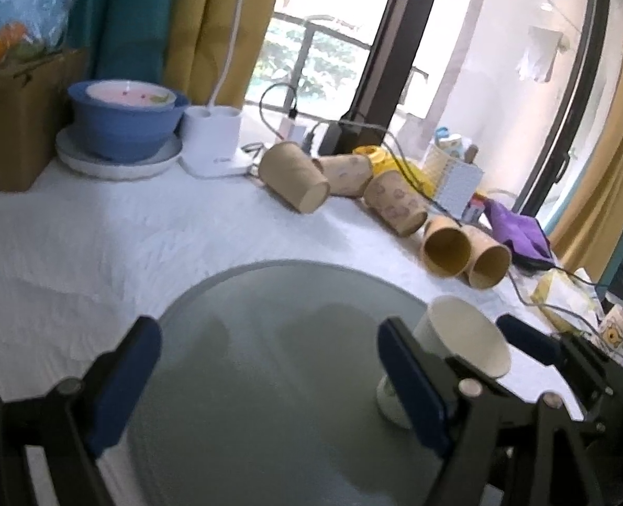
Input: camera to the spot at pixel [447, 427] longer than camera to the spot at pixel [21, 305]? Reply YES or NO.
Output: NO
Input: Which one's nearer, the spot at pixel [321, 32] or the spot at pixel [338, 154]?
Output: The spot at pixel [338, 154].
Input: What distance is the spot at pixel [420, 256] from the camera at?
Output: The camera is 0.402m from the spot at pixel [420, 256].
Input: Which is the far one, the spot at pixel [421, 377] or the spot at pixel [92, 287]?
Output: I'd go with the spot at pixel [92, 287].
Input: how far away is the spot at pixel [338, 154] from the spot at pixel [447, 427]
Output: The distance is about 0.484m.
